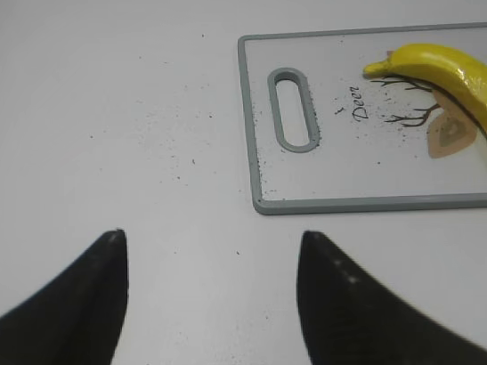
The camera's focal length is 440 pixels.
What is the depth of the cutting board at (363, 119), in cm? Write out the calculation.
Physical size ≈ 19.7 cm
Edges: (245, 124), (455, 116)
Size in pixels = √((455 - 245)² + (124 - 116)²) = 210 px
Distance = focal length · physical size / size in pixels = 440 · 19.7 / 210 = 41.3 cm
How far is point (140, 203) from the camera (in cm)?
38.1
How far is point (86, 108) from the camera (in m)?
0.453
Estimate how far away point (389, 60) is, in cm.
44.0
